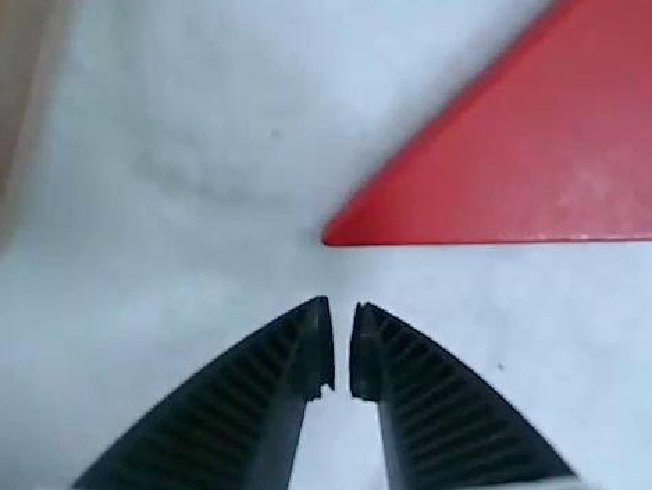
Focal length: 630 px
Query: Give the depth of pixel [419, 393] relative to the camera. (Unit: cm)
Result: 9.8 cm.
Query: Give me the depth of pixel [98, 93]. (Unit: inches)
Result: 4.7 in.
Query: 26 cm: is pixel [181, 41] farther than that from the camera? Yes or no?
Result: No.
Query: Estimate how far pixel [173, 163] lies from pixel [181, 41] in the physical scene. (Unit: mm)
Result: 23 mm.
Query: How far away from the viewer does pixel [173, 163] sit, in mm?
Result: 123 mm.
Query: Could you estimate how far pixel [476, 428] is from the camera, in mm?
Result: 90 mm.
